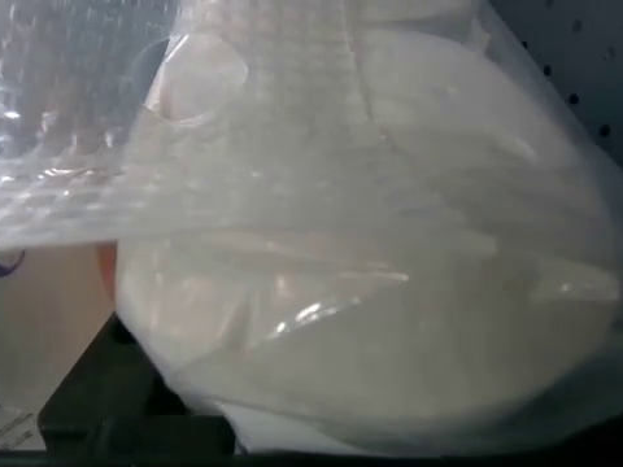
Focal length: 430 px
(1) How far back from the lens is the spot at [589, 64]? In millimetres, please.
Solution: About 196 millimetres
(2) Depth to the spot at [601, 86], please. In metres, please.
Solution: About 0.192 metres
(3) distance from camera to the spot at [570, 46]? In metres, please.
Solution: About 0.205 metres
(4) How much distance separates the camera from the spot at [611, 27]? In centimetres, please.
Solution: About 18.7 centimetres
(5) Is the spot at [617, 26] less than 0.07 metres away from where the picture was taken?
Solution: No
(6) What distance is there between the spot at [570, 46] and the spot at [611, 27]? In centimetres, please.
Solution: About 1.9 centimetres
